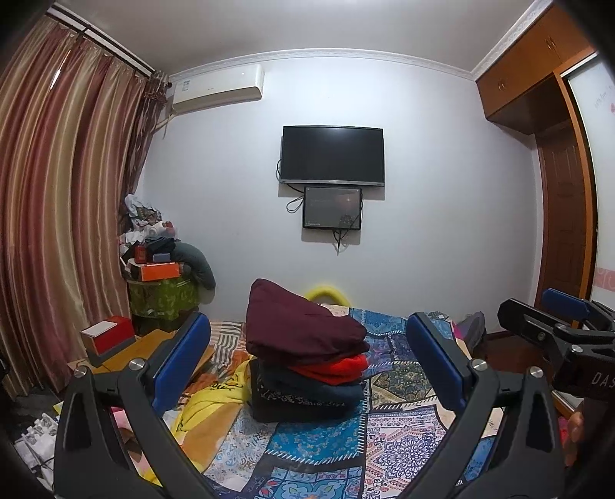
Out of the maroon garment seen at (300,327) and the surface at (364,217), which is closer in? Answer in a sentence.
Of the surface at (364,217) and the maroon garment seen at (300,327), the one nearer the lens is the maroon garment seen at (300,327).
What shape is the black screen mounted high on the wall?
Rectangular
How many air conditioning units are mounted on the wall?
One
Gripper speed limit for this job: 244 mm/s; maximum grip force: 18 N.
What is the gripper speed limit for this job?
244 mm/s
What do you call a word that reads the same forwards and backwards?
A word that reads the same in both directions is called a palindrome.
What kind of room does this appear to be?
A bedroom
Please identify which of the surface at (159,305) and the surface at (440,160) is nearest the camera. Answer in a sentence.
Between the surface at (159,305) and the surface at (440,160), the one more in the foreground is the surface at (159,305).
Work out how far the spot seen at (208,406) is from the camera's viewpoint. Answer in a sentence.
In camera coordinates, the spot seen at (208,406) has a depth of 0.42 meters.
